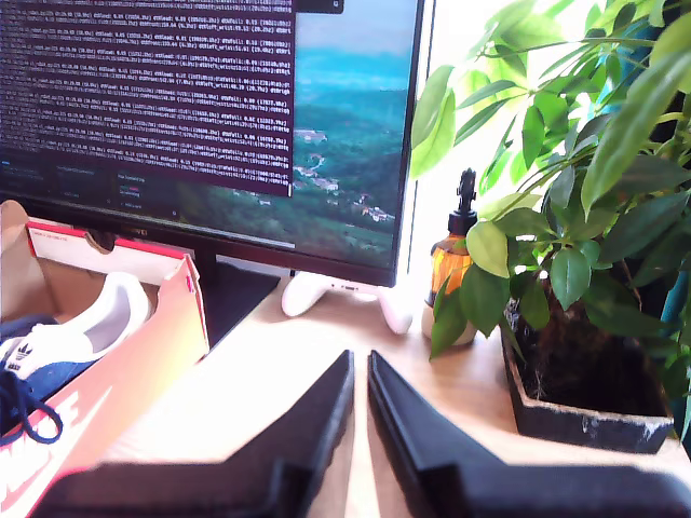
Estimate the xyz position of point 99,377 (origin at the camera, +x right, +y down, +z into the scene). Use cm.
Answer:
(-19.0, 8.9, 37.2)

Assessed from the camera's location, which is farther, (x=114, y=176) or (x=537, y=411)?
(x=114, y=176)

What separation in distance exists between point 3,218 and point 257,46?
335 millimetres

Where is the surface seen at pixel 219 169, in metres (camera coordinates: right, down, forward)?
(-0.122, -0.082, 0.454)

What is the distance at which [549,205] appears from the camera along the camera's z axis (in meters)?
0.371

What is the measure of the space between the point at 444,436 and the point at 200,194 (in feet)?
1.401

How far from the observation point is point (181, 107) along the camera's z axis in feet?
1.457

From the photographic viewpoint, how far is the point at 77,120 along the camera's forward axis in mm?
488

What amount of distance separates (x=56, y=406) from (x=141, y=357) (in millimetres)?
84

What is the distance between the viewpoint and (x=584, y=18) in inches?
17.71

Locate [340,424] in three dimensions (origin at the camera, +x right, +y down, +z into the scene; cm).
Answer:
(-0.2, 3.3, 9.6)

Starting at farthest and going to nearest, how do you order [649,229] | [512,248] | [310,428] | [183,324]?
[183,324] → [512,248] → [649,229] → [310,428]

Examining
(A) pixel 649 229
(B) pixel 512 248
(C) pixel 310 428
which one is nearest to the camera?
(C) pixel 310 428

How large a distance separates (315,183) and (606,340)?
0.312 meters

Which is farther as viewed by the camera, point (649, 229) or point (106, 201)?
point (106, 201)

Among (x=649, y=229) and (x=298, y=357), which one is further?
(x=298, y=357)

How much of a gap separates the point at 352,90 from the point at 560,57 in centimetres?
18.1

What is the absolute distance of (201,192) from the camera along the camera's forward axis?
1.538ft

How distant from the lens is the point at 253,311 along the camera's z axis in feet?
1.962

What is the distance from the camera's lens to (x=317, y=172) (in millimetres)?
423

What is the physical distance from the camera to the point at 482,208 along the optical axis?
417 millimetres

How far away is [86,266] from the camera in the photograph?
499 millimetres

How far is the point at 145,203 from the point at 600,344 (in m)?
0.467
